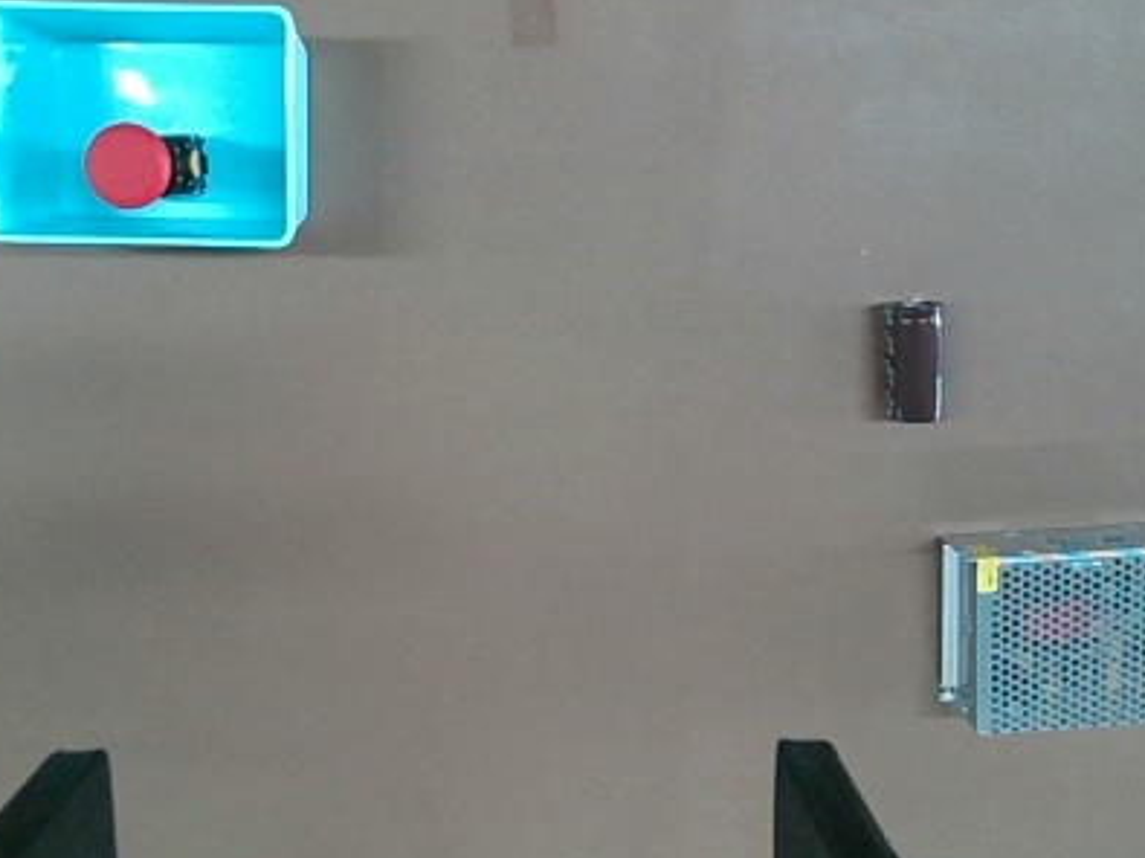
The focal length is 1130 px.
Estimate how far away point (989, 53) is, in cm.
57.4
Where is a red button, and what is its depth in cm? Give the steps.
Pixel: (128, 160)
Edge pixels: (85, 165), (172, 165)
Size in the image = 172 - 85 = 87 px
True size: about 3.9 cm
Distance = focal length * true size / size in the image = 1130 * 3.9 / 87 = 50.7 cm
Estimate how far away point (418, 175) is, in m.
0.583
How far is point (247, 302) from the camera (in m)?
0.593
